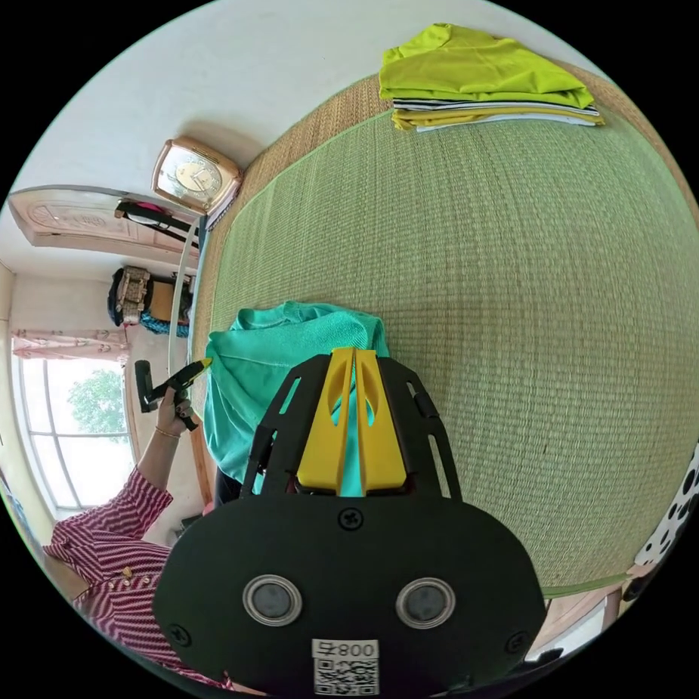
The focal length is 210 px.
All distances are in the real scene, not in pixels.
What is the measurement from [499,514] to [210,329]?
80.4cm

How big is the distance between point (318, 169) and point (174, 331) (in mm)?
896

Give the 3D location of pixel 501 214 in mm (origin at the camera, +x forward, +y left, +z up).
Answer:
(157, -154, 138)

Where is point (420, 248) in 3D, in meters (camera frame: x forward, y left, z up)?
(0.213, -0.078, 0.113)

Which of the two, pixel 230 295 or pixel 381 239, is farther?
pixel 230 295

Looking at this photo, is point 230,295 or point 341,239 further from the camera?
point 230,295

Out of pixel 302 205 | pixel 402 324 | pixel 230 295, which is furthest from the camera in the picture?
pixel 230 295

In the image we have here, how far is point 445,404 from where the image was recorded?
188 mm

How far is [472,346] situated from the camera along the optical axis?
0.581 ft

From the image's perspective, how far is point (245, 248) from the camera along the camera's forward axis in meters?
0.488

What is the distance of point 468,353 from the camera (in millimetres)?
179

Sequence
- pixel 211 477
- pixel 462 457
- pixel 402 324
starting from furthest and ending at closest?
pixel 211 477
pixel 402 324
pixel 462 457

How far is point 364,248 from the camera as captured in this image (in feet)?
0.851

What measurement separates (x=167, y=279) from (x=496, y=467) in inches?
103.38

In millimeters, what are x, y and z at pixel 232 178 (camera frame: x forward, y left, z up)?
(557, 429, 627)

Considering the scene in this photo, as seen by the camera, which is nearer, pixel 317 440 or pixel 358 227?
pixel 317 440

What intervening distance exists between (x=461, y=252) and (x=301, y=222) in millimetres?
290

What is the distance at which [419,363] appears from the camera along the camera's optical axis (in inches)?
8.19

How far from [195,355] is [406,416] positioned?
0.921 m

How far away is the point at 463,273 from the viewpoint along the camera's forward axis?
18.4cm

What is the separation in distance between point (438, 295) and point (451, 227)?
0.079m

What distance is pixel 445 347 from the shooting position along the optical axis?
193 millimetres

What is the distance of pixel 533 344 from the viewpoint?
0.143m
